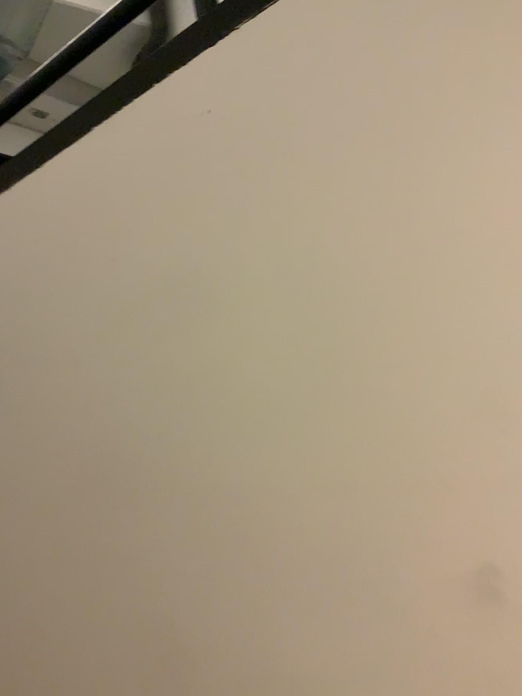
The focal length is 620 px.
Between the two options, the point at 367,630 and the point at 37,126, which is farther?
the point at 37,126

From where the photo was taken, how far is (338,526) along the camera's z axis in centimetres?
63

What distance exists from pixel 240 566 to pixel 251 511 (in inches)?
2.6

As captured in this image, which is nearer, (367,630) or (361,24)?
(367,630)

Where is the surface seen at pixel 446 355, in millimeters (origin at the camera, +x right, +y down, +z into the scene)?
(174, 7, 583)

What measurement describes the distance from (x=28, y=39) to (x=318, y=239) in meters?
4.51

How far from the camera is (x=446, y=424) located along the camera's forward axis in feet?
1.89

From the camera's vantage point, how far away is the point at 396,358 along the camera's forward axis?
61 centimetres

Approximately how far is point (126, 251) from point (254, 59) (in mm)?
298

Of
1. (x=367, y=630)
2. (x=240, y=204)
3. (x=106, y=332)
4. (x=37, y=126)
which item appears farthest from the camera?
(x=37, y=126)

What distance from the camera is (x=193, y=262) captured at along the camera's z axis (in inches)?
30.6

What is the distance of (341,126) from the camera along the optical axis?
670 mm

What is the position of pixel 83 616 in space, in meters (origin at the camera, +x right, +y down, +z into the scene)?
(-0.24, 0.37, 0.85)

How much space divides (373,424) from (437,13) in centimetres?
42

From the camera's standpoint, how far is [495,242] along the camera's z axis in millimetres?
565

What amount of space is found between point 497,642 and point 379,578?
116 millimetres

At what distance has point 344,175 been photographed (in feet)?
2.17

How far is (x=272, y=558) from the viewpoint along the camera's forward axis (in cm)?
67

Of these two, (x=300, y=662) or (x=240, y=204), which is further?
(x=240, y=204)

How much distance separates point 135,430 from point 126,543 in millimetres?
145

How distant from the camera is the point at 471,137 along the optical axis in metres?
0.59

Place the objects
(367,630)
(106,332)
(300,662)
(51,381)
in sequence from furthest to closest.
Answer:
(51,381), (106,332), (300,662), (367,630)

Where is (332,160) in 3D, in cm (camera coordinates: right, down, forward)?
(8, -20, 67)
